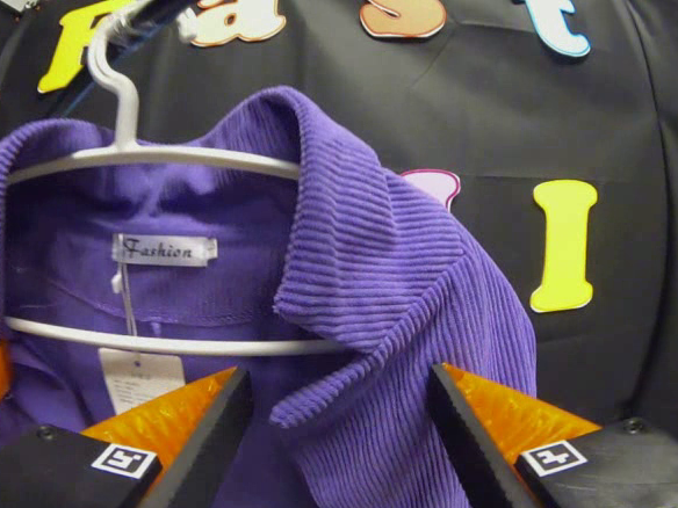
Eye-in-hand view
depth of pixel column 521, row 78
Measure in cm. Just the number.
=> 63.4
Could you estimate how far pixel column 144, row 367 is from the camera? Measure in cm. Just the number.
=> 15.5
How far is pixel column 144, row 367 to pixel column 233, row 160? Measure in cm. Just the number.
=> 11.9
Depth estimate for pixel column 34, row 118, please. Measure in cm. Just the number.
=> 64.2
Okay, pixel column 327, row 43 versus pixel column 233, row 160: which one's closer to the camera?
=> pixel column 233, row 160
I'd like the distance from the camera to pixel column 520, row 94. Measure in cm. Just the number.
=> 63.7
